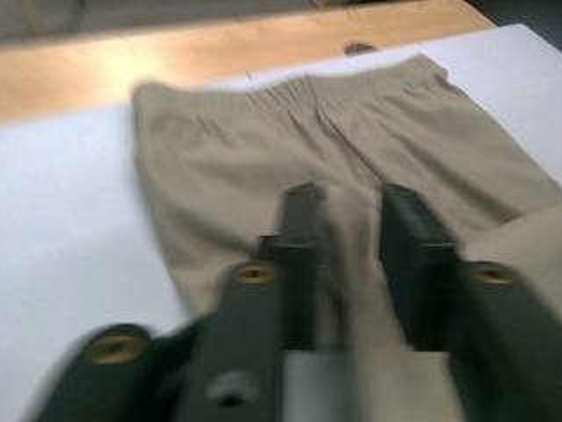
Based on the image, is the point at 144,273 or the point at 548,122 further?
the point at 548,122

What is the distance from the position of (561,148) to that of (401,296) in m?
0.34

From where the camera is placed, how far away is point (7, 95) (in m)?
0.27

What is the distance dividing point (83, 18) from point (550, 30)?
1561 mm

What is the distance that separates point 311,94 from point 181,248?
0.15m

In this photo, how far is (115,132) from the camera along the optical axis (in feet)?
0.79

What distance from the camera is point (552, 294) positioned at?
0.656 feet

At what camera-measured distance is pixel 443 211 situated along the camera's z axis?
247mm

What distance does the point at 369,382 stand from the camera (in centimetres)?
16.8

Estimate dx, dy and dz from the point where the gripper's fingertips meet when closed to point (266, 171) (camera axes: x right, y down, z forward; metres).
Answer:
(-0.027, -0.026, 0.124)

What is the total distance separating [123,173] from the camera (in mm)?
226

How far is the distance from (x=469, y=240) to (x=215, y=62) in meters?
0.25

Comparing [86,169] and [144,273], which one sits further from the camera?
[86,169]

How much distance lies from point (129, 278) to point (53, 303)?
32 millimetres

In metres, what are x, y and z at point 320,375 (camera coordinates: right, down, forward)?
(0.019, 0.078, 0.179)

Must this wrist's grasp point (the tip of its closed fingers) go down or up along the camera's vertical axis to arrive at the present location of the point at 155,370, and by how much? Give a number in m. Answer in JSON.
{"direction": "down", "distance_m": 0.022}

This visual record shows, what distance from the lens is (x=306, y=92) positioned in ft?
0.92

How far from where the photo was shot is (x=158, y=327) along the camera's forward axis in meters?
0.18

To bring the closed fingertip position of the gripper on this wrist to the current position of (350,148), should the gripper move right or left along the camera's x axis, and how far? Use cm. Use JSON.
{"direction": "right", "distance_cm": 3.0}

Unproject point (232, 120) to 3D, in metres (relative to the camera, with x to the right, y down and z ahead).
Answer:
(-0.031, -0.060, 0.256)

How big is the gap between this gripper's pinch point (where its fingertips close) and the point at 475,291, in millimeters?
50

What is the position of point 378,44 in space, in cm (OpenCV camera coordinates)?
(10.7, -18.1, 40.7)

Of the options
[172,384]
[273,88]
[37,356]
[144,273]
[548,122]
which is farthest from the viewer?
[548,122]

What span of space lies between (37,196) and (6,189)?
16 mm

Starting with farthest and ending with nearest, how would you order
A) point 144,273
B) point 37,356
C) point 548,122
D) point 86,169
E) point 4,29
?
point 4,29
point 548,122
point 86,169
point 144,273
point 37,356

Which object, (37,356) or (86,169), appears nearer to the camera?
(37,356)

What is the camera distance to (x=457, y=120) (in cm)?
30.7
